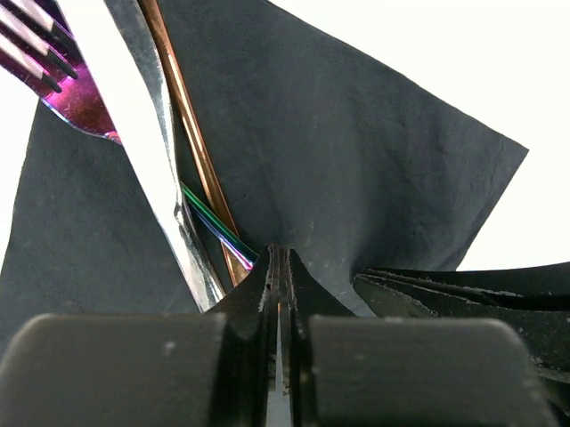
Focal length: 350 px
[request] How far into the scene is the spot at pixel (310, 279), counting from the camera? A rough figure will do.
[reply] 11 centimeters
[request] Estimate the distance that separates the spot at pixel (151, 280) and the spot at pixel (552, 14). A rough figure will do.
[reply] 20 centimeters
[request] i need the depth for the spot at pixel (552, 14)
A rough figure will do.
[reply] 14 centimeters
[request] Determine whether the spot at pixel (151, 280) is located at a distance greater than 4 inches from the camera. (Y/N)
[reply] Y
